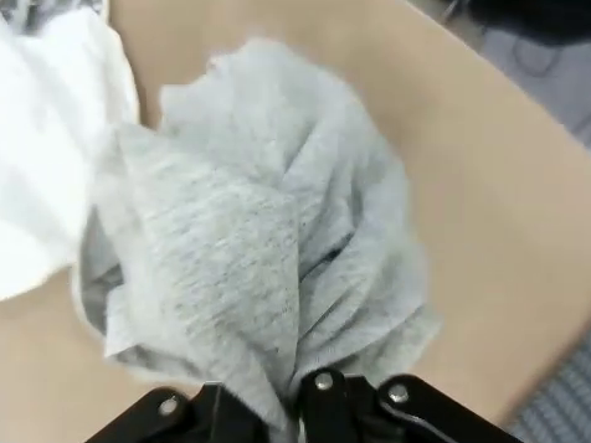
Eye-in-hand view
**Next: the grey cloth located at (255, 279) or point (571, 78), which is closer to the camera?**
the grey cloth located at (255, 279)

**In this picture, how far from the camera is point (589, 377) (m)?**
approx. 0.302 m

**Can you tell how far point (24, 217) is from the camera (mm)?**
approx. 222 mm

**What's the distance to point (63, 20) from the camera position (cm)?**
approx. 24.7 cm

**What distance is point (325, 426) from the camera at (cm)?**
approx. 8.9 cm

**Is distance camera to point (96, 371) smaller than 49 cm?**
yes

